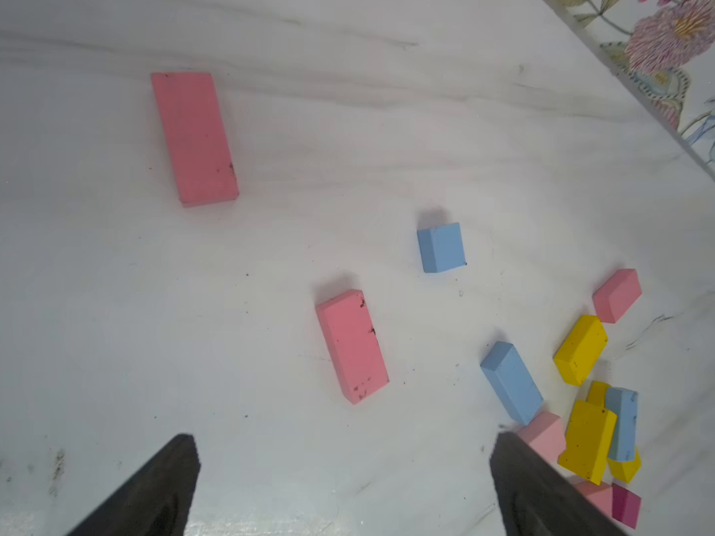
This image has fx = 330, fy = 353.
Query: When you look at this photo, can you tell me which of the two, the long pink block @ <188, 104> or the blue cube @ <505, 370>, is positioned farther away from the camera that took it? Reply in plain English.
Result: Between the long pink block @ <188, 104> and the blue cube @ <505, 370>, the object deeper in the scene is the blue cube.
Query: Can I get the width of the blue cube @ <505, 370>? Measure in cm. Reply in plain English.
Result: The blue cube @ <505, 370> is roughly 3 centimeters across.
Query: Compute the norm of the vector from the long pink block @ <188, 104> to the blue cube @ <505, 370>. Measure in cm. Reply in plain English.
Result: The long pink block @ <188, 104> and the blue cube @ <505, 370> sit about 27 centimeters from each other.
